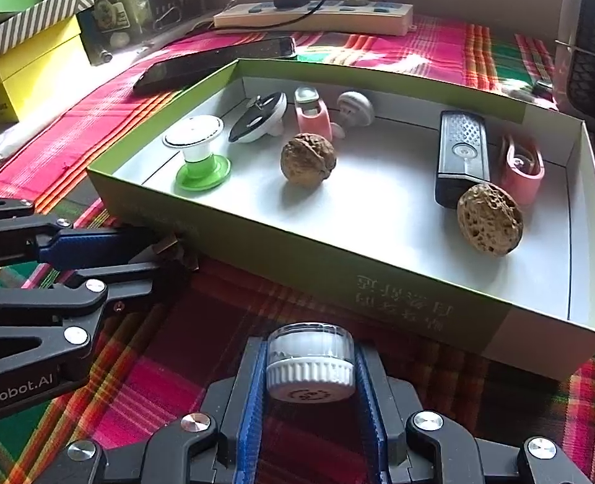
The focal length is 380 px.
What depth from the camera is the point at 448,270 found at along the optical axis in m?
0.15

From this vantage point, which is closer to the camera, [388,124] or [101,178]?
[101,178]

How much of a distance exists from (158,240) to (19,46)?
0.40 metres

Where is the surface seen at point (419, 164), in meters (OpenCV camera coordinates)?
(0.068, -0.044, 0.203)

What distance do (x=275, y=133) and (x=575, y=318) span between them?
0.644 ft

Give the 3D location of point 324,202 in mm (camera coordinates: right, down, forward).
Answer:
(14, -20, 191)

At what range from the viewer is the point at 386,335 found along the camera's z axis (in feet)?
0.46

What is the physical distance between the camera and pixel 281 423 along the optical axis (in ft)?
0.40

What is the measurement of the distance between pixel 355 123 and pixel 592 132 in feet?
0.62

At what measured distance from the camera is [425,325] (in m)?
0.13

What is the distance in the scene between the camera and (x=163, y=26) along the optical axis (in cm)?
53.3

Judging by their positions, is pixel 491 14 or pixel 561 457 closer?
pixel 561 457

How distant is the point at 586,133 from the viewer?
15.7 centimetres

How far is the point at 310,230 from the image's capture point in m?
0.18

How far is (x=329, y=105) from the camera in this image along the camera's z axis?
250 millimetres

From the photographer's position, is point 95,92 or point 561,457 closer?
point 561,457

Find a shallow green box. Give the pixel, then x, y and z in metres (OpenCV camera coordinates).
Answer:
[285, 259], at (-0.005, 0.007, 0.142)

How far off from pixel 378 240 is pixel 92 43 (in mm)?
614
